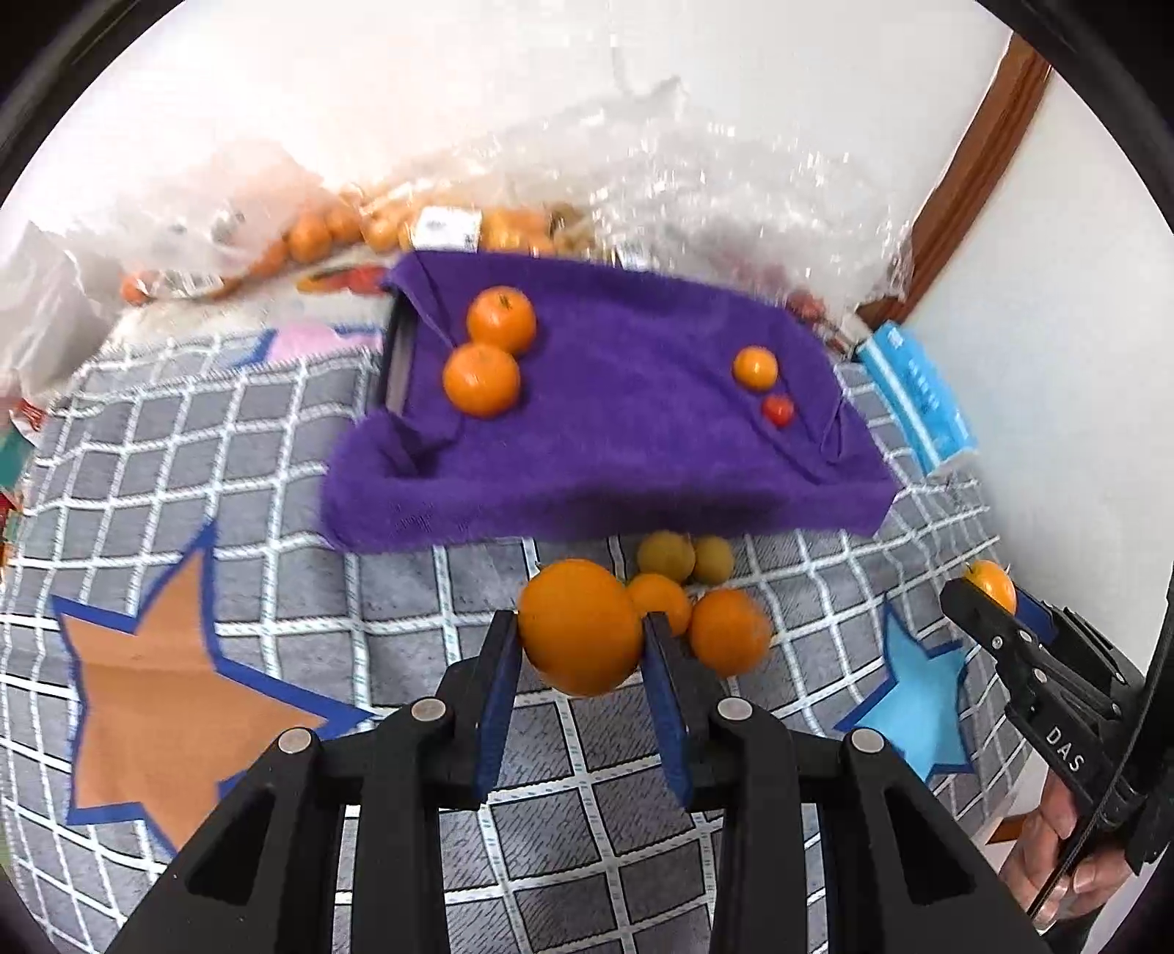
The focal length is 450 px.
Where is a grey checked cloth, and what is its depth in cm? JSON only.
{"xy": [580, 853], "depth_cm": 13.8}
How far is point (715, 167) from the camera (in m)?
0.28
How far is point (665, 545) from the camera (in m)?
0.21
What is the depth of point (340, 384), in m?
0.23
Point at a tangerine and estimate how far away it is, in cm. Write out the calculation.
Location: (580, 637)
Edges: (535, 577), (624, 678)
Size in pixels = √((624 - 535)² + (678 - 577)²) = 135 px
Real size ≈ 3.3 cm
Depth = focal length · real size / size in pixels = 450 · 3.3 / 135 = 11.0 cm
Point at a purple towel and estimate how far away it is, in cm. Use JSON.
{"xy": [633, 432], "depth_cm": 26.2}
